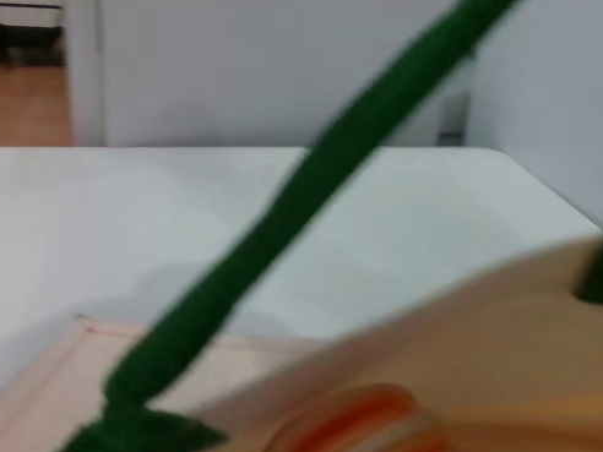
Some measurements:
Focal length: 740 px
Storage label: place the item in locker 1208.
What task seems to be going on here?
Possibly handling a bag

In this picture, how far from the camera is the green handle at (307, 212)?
Roughly 0.200 metres

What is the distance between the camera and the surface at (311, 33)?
Roughly 0.779 metres

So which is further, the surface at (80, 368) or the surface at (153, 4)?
The surface at (153, 4)

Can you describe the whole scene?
A thick green cord, probably a bag's handle, crosses the view diagonally in front of a white tabletop. Below it is beige material with an orange-red pattern, and pale panels stand behind and to the right of the table. The picture is rather blurry, and a brownish area shows at the upper left.

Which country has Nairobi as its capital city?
Nairobi is the capital of Kenya.

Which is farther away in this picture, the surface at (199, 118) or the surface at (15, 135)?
The surface at (15, 135)

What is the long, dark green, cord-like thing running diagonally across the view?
Probably a bag handle

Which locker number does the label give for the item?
The label says locker 1208.

